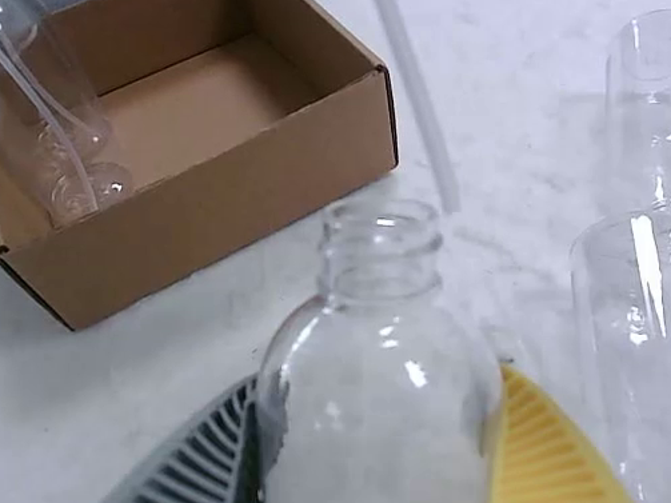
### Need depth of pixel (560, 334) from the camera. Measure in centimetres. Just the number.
21

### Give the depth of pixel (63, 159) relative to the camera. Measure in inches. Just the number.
11

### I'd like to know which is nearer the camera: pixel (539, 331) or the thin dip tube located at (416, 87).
pixel (539, 331)

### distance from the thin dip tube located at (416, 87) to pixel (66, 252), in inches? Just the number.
7

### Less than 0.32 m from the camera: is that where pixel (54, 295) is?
yes

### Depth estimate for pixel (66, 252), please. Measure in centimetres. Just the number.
22

